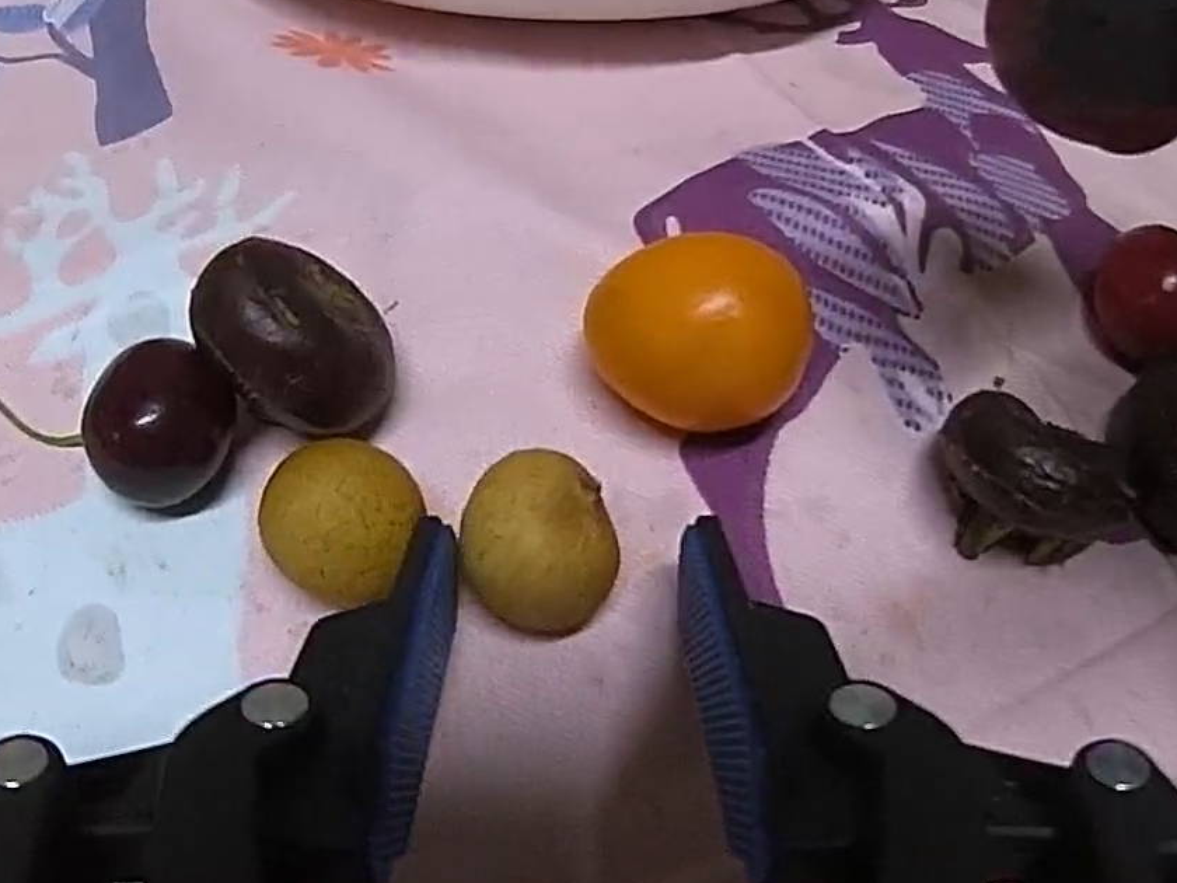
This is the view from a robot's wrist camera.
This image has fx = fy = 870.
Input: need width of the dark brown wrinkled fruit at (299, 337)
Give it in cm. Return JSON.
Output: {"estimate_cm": 3.9}
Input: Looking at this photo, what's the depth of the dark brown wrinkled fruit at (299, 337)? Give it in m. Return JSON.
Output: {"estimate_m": 0.131}
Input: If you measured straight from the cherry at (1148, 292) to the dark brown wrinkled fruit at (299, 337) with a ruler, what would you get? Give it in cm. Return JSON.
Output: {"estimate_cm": 17.0}
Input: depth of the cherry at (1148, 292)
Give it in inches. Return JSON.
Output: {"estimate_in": 6.1}
